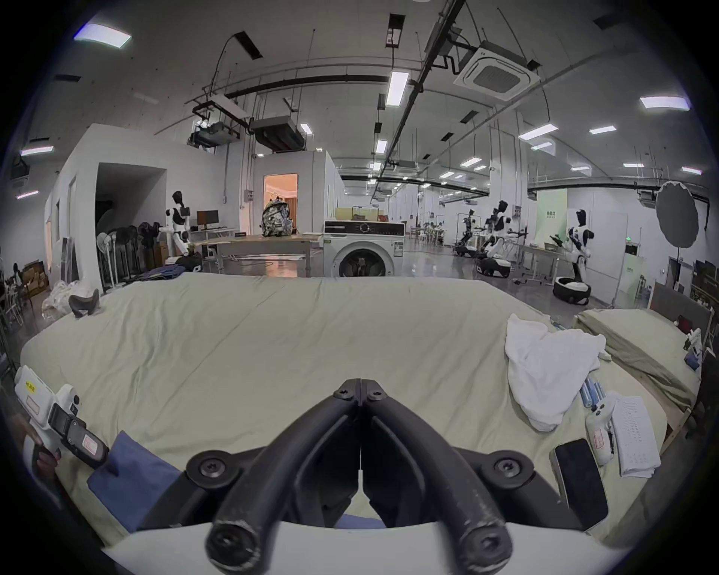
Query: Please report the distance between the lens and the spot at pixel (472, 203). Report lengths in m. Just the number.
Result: 6.669
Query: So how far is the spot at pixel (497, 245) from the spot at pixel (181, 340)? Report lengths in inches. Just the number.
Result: 185.0
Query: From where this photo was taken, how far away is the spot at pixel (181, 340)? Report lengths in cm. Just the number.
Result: 40.0
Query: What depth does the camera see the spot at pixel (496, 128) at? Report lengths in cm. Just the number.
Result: 447.8
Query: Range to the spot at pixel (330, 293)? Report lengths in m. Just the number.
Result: 0.780
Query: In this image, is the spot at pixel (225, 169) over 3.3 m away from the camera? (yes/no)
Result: yes
